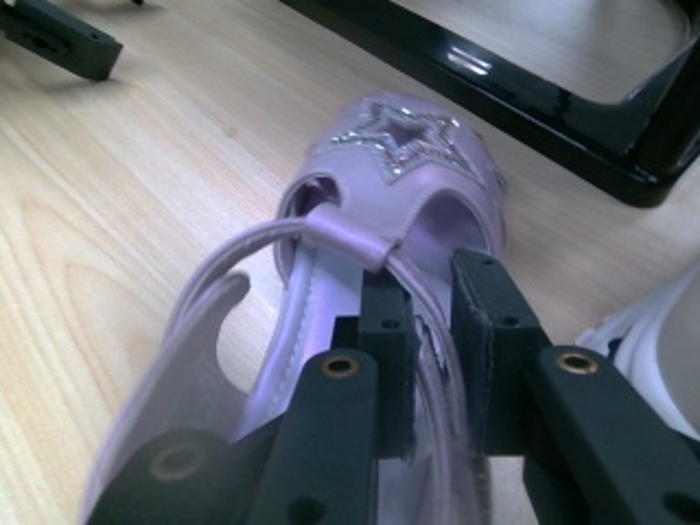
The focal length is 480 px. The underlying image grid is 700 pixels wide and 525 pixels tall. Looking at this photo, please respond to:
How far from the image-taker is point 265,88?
9.06 inches

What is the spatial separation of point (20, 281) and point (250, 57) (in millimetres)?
147

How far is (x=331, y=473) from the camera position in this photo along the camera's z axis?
5.1 cm

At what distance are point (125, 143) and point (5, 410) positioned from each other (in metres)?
0.116

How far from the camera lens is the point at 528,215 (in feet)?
0.579

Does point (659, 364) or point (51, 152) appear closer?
point (659, 364)

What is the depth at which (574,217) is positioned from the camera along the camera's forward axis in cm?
17.5

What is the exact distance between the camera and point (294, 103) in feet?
0.731

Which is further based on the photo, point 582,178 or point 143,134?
point 143,134

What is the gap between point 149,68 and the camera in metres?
0.244

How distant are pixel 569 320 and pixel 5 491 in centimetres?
17.0

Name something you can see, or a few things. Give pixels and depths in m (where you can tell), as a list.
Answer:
- black rack (582, 112): 0.188 m
- purple sandal (405, 165)

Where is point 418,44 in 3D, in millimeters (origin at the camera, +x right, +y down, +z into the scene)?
(33, -104, 225)

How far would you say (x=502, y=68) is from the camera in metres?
0.209

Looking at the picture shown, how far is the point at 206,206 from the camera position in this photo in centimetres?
18.9

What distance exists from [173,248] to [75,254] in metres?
0.035

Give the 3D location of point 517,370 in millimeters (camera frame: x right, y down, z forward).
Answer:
(27, 17, 73)

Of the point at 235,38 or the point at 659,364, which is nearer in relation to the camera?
the point at 659,364
